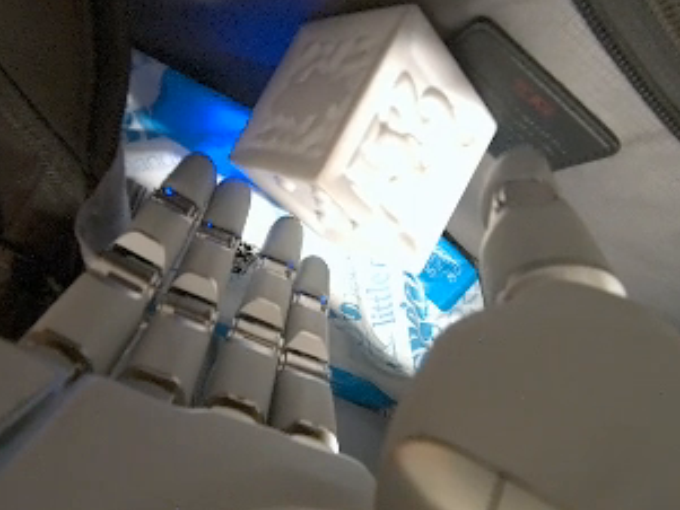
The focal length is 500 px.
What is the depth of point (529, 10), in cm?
12.4
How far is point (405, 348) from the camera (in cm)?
27.9
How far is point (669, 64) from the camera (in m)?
0.109
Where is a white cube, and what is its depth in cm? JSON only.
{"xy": [369, 120], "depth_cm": 13.3}
